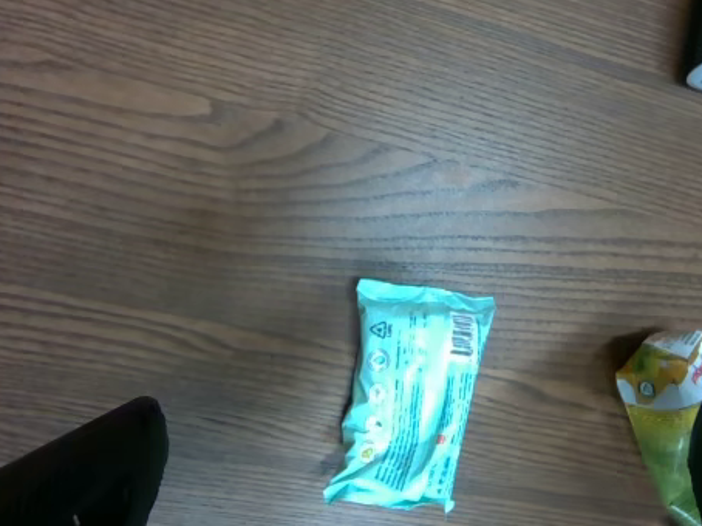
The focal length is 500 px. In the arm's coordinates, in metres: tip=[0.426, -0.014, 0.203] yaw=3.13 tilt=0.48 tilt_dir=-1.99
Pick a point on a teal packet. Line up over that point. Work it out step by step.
Teal packet: at (424, 324)
Going straight down, the gripper lands at: (348, 300)
Offset right in the image ~ 0.041 m
Offset up in the image ~ -0.012 m
Image right, in the arm's axes = (cos(yaw), sin(yaw)) = (cos(3.13), sin(3.13)) = (-1.000, 0.012)
Image up, in the arm's axes = (-sin(yaw), cos(yaw)) = (-0.012, -1.000)
Move = offset right * image right + offset up * image up = 0.041 * (-1.000, 0.012) + (-0.012) * (-0.012, -1.000) = (-0.041, 0.012) m
New position = tip + move = (0.426, -0.014) + (-0.041, 0.012) = (0.385, -0.002) m
Length of the move = sqrt((-0.041)**2 + 0.012**2) = 0.043 m
Lined up before the move (within 0.02 m)? 0.043 >= 0.02, so no
